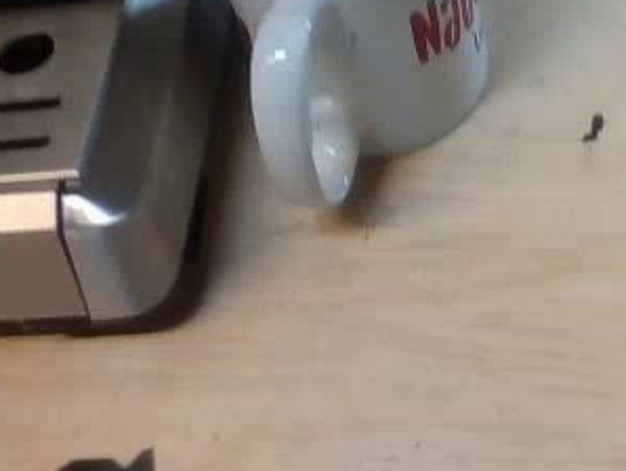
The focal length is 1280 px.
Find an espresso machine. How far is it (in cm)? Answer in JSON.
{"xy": [17, 11], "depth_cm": 42.5}
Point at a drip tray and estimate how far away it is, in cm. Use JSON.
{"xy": [3, 158], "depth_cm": 38.3}
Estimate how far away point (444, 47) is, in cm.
41.6
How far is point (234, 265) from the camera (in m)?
0.423
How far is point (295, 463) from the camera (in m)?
0.375
